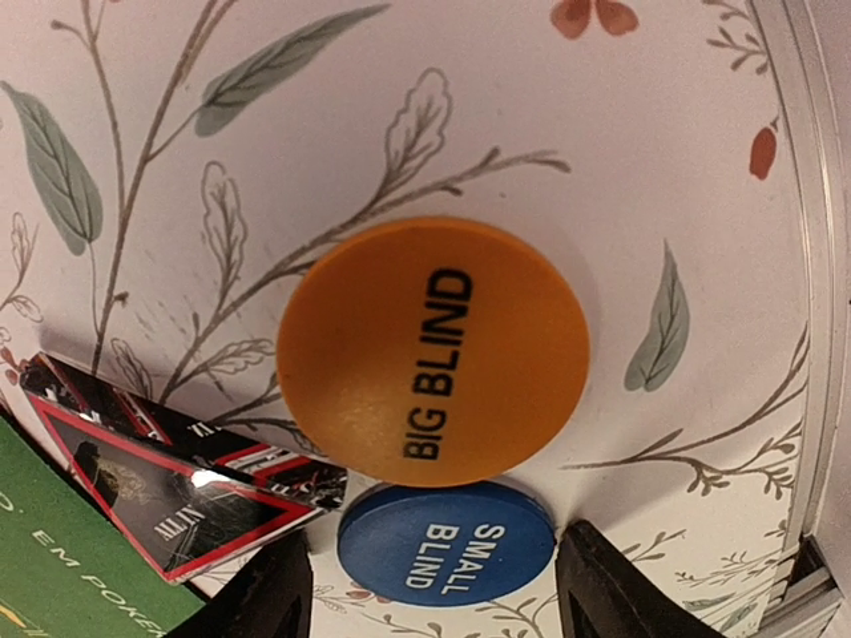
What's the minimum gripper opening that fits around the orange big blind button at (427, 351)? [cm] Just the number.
4.7

